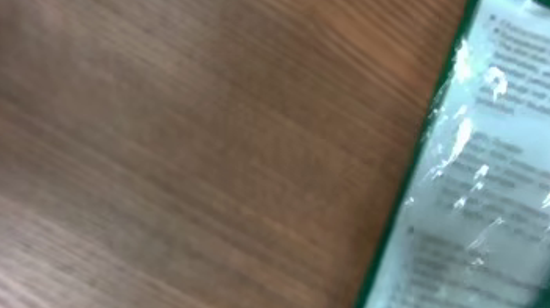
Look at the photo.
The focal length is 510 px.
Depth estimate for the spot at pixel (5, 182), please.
The camera is 6.7 in from the spot at pixel (5, 182).

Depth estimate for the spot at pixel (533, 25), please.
The camera is 6.0 in from the spot at pixel (533, 25).

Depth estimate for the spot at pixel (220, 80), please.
The camera is 6.5 in from the spot at pixel (220, 80).

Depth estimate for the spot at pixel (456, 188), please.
The camera is 5.9 in from the spot at pixel (456, 188).

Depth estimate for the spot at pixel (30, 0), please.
The camera is 6.5 in from the spot at pixel (30, 0).

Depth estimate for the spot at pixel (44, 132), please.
The camera is 6.6 in from the spot at pixel (44, 132).

